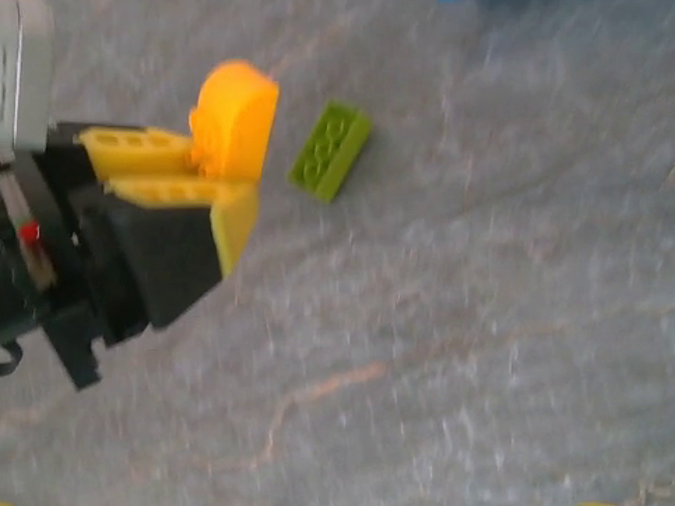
[request] Wider than 2 centimetres? I mean the lime green lego.
[reply] Yes
[request] longest dimension the lime green lego
[reply] Roughly 6.5 centimetres
[request] What is the distance between the camera and the lime green lego?
[reply] Roughly 38.3 centimetres
